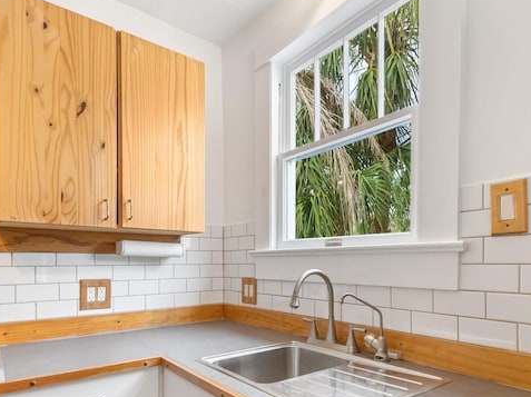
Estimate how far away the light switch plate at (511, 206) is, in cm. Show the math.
Edges: (508, 180), (509, 234)
Physical size ≈ 14.3 cm
Size in pixels = √((509 − 508)² + (234 − 180)²) = 54 px
Focal length ≈ 380 px
Distance from the camera = focal length × physical size / size in pixels = 380 × 14.3 / 54 = 100.6 cm
